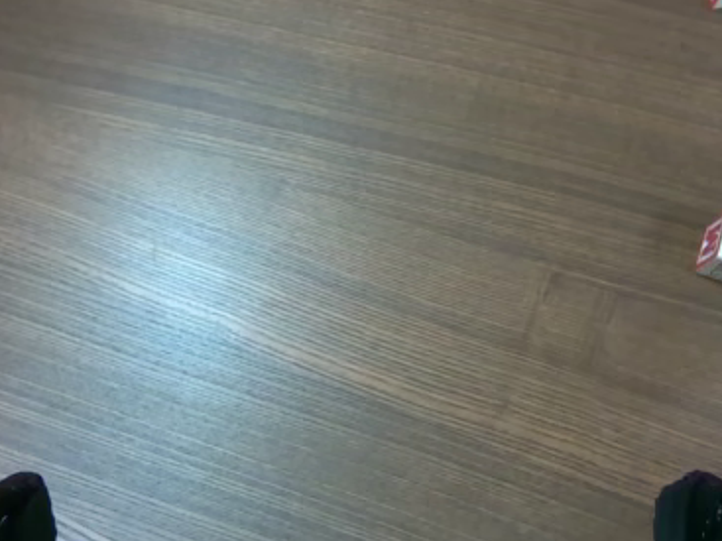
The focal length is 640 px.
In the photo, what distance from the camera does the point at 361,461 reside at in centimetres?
34.0

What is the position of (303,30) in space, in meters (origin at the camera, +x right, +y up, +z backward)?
(-0.038, 0.158, -0.423)

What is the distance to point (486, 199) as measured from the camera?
37.9 centimetres

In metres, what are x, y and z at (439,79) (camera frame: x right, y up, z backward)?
(0.050, 0.121, -0.405)

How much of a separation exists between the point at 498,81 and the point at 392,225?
117mm

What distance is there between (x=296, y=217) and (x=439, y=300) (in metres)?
0.099

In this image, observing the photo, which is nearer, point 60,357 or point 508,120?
point 60,357

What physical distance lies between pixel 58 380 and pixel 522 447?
26.2 centimetres

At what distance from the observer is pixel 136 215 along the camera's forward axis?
39.1 centimetres

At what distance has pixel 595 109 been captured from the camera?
0.392m

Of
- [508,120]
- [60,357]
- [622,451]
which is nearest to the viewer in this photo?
[622,451]

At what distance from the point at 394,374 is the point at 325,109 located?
0.564 feet

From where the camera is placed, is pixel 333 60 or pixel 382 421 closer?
pixel 382 421

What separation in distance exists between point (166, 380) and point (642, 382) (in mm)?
262

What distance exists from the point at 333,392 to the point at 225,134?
0.176 m

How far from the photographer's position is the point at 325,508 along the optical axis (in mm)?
334

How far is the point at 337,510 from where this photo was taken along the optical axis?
333mm

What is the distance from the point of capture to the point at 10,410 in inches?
14.22

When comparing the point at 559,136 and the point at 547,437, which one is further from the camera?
the point at 559,136

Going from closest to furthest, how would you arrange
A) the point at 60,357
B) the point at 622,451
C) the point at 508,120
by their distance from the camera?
the point at 622,451 → the point at 60,357 → the point at 508,120

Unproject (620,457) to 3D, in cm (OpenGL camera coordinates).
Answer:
(13.6, -9.8, -33.2)

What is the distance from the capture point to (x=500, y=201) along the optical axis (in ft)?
1.239

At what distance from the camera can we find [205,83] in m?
0.415
